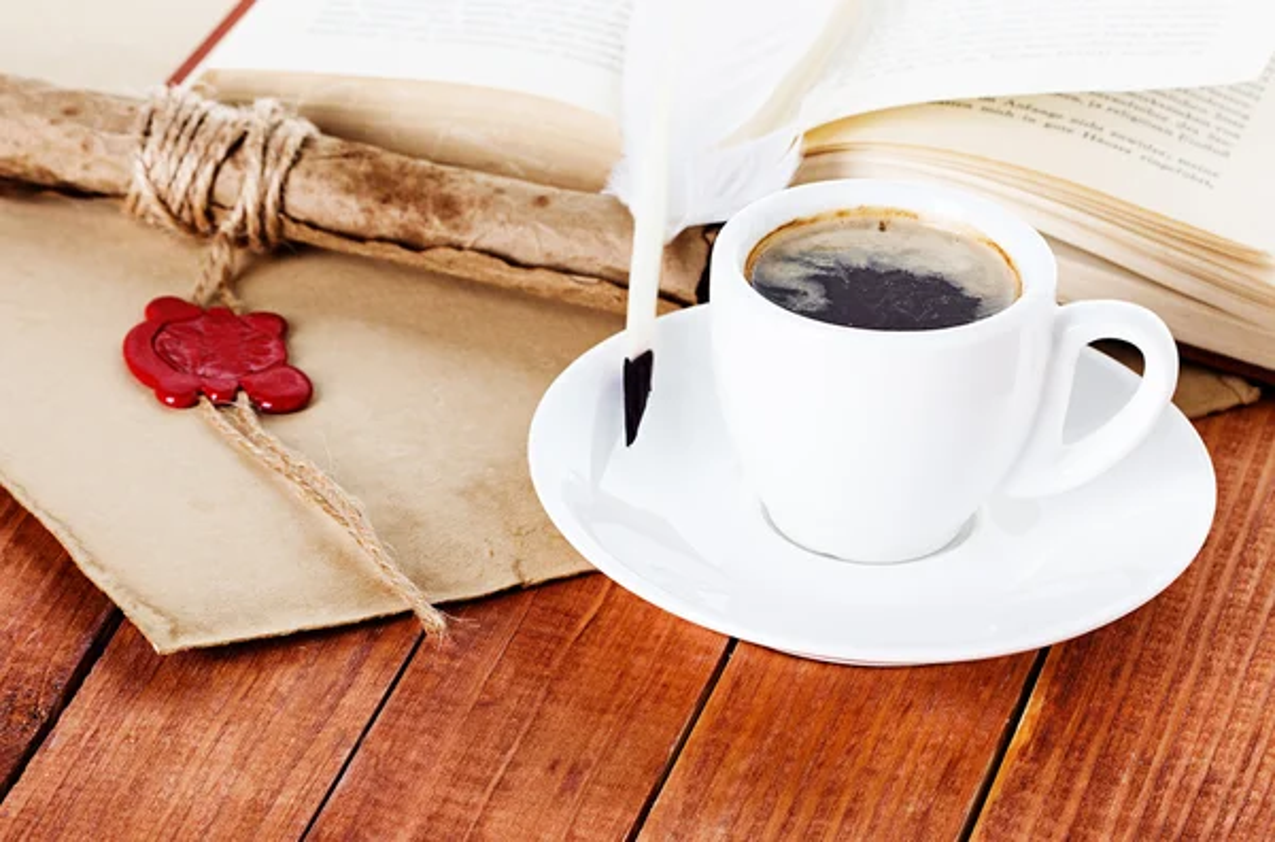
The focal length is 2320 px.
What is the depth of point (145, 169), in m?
0.588
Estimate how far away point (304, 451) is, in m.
0.530
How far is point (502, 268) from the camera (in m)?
0.574
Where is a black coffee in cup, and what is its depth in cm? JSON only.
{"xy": [882, 271], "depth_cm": 47.5}
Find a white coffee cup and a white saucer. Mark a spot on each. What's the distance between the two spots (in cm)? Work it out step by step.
White coffee cup: at (914, 390), depth ≈ 44.5 cm
White saucer: at (855, 607), depth ≈ 45.9 cm
Offset in the image plane ≈ 4.4 cm
Depth offset = 45.9 - 44.5 = 1.4 cm
Straight-line distance = √(offset in the image plane² + depth offset²) = √(4.4² + 1.4²) = 4.6 cm
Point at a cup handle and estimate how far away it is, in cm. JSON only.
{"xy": [1116, 432], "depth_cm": 47.0}
